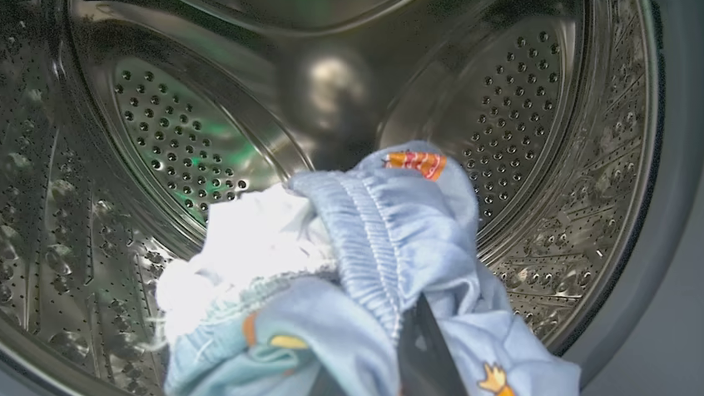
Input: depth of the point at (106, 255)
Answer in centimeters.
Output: 40.1 cm
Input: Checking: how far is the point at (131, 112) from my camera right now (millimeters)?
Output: 448 mm
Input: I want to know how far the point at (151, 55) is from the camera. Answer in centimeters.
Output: 42.9 cm
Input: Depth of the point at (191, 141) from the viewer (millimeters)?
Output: 461 mm
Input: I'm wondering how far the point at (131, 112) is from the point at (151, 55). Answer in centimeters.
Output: 6.4 cm
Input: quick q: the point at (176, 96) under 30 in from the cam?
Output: yes
